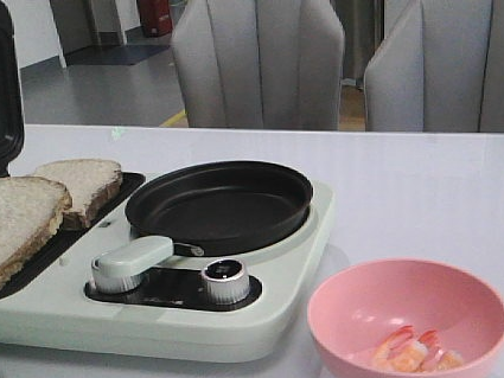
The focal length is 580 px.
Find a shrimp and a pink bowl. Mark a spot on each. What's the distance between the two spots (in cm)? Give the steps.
Shrimp: at (401, 352), depth ≈ 40.9 cm
Pink bowl: at (377, 296), depth ≈ 44.1 cm
Difference in the image plane ≈ 4.0 cm
Depth difference = 44.1 - 40.9 = 3.2 cm
Total distance = √(difference in the image plane² + depth difference²) = √(4.0² + 3.2²) = 5.1 cm
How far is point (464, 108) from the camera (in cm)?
127.9
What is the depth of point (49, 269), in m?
0.46
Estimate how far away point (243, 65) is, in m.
1.74
